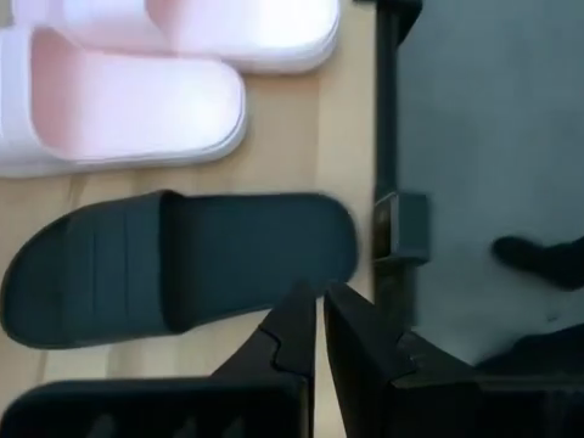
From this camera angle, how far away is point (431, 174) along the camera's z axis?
126.2cm

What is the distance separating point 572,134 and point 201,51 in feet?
4.74

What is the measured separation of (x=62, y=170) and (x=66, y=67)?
0.241ft

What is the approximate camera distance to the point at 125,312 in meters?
0.22

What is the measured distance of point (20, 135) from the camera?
0.808 ft

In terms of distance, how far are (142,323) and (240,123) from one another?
0.490ft

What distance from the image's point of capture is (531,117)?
4.365 ft

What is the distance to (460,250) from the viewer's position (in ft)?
3.96

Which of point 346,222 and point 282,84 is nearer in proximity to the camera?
point 346,222

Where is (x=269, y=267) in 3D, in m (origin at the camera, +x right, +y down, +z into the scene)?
(-0.015, 0.032, 0.264)

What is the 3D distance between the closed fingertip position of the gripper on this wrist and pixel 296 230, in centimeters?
16.3

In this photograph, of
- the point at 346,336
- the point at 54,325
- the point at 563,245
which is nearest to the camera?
the point at 346,336

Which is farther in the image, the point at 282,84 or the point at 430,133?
the point at 430,133

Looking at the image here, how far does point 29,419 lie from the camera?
3.5 centimetres

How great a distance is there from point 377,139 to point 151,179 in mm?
182

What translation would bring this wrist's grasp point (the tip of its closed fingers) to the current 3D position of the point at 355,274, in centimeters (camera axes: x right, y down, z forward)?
(4.0, 2.1, 18.4)

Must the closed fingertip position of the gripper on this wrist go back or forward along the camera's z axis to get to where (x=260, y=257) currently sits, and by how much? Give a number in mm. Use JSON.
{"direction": "forward", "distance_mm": 156}

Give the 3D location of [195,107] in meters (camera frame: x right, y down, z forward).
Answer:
(-0.069, -0.079, 0.280)

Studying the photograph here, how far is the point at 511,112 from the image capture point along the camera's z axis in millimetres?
1330

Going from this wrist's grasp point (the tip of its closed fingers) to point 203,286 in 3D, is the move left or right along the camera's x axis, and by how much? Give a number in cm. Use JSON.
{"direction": "left", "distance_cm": 6.5}

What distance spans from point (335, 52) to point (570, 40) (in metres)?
1.52

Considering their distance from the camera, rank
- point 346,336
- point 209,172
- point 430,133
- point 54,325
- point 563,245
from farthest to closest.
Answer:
1. point 430,133
2. point 563,245
3. point 209,172
4. point 54,325
5. point 346,336

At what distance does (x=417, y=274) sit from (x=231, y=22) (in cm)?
23.0

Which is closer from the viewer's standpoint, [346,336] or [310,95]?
[346,336]

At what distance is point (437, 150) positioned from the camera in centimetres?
128.3

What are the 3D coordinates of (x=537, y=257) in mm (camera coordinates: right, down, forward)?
(749, 117, 1210)

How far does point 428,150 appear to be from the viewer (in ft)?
4.20
